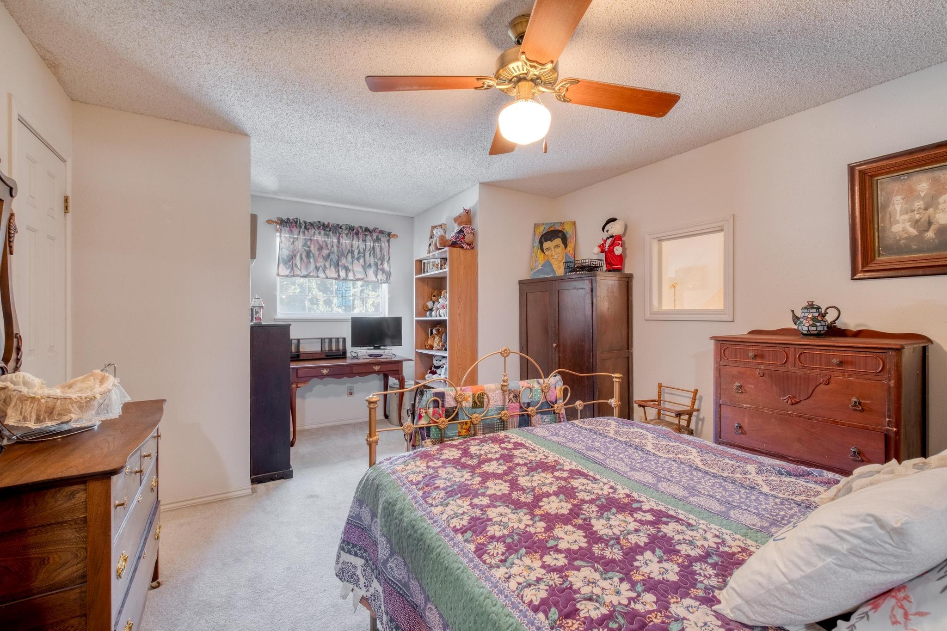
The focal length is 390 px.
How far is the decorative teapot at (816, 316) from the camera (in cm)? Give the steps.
Endpoints: (791, 317), (840, 317)
Real size ~ 26.8 cm
Apparent size = 840 - 791 = 49 px
Depth = focal length * real size / apparent size = 390 * 26.8 / 49 = 213.3 cm
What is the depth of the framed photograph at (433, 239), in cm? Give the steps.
Endpoints: (445, 223), (427, 253)
Real size ~ 34.7 cm
Apparent size = sqrt((445 - 427)**2 + (253 - 223)**2) = 35 px
Depth = focal length * real size / apparent size = 390 * 34.7 / 35 = 386.7 cm
